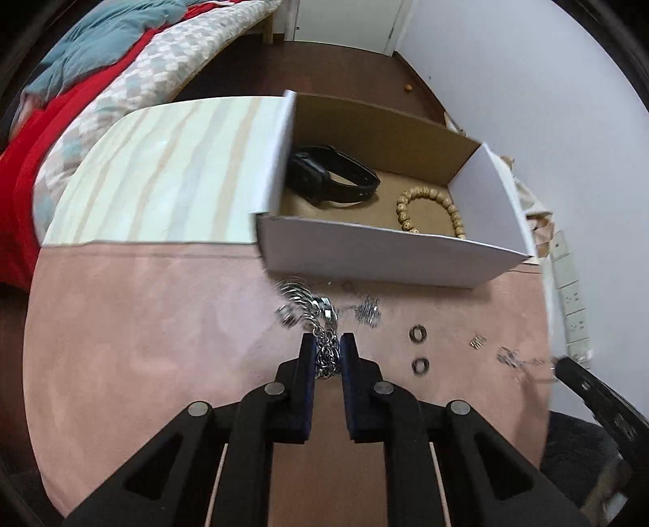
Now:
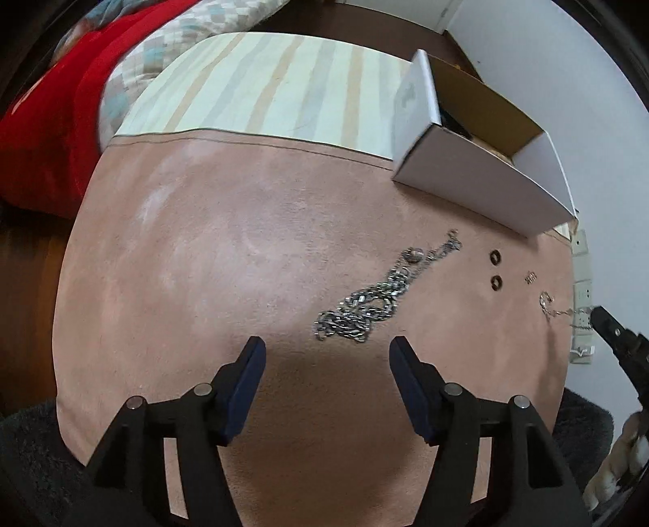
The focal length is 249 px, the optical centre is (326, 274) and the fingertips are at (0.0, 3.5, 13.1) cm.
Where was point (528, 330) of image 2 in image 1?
[481, 398]
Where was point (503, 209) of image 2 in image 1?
[420, 271]
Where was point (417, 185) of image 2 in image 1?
[294, 270]
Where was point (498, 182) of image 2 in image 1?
[389, 248]
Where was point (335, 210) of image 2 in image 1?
[205, 318]
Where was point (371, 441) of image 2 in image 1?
out of view
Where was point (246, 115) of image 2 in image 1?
[128, 219]
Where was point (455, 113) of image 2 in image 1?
[358, 156]
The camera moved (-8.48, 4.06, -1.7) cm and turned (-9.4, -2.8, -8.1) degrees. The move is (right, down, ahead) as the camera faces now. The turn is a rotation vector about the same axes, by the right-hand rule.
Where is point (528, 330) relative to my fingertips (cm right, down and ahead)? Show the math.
Same point in image 1: (481, 398)
Lens distortion: too large to triangulate
Estimated depth ≈ 18.8 cm
Right of the camera ≈ 20.7 cm
Down from the camera ≈ 5.8 cm
From the fingertips = (right, down, depth) - fingertips = (20.7, 5.8, 18.8) - (0.0, 3.5, 13.1) = (20.7, 2.3, 5.7) cm
Would the fingertips close on that exact spot? no
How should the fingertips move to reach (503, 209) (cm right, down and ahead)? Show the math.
Same point in image 1: (420, 271)
Lens distortion: too large to triangulate
Estimated depth ≈ 17.9 cm
Right of the camera ≈ 16.2 cm
Down from the camera ≈ -5.9 cm
From the fingertips = (right, down, depth) - fingertips = (16.2, -5.9, 17.9) - (0.0, 3.5, 13.1) = (16.2, -9.4, 4.8) cm
Would the fingertips close on that exact spot? no
